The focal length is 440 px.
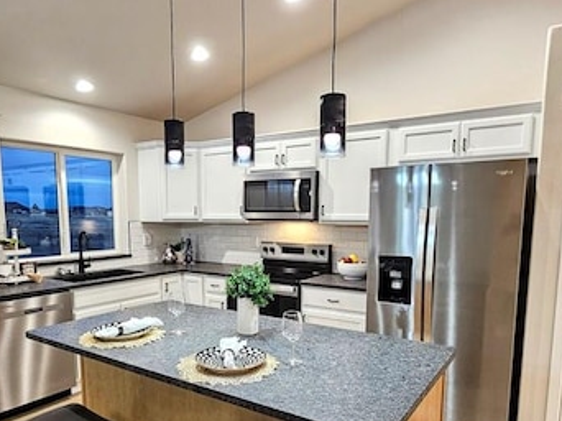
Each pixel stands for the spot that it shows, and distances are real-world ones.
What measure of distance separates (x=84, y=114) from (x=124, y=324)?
2993 millimetres

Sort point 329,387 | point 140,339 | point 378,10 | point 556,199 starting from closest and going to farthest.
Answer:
point 329,387 → point 140,339 → point 556,199 → point 378,10

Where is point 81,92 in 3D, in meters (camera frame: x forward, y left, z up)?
(4.04, 1.81, 1.03)

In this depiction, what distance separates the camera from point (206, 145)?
4.56m

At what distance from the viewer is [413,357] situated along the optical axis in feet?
5.59

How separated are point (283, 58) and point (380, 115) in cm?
108

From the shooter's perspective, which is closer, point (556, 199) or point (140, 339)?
point (140, 339)

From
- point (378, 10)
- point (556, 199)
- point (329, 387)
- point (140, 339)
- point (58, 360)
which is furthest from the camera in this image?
point (378, 10)

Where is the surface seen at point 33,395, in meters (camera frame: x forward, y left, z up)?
(3.16, 1.90, -1.43)

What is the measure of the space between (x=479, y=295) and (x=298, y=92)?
8.58 ft

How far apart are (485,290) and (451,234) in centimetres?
41

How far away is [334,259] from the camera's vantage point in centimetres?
417

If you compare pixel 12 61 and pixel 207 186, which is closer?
pixel 12 61

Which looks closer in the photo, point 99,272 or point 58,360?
point 58,360

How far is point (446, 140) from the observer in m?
3.34

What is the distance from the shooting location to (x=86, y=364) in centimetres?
210

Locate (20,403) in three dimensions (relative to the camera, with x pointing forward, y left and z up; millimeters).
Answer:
(3085, 1960, -1462)

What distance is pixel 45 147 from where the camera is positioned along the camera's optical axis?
404cm

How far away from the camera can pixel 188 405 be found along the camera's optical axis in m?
1.74

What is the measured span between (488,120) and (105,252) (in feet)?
12.2

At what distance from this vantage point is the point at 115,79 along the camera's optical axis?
3.96m

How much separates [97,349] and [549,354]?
2.59m

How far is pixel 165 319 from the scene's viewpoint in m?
2.24
